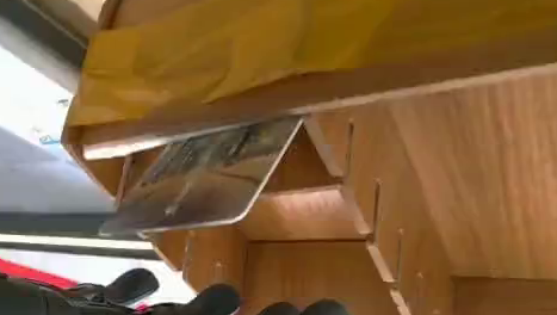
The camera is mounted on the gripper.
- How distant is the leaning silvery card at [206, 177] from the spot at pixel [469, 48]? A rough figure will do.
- 65 millimetres.
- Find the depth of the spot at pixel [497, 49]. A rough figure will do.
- 110 millimetres.
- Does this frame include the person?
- No.
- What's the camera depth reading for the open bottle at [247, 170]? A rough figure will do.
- No open bottle in this image.
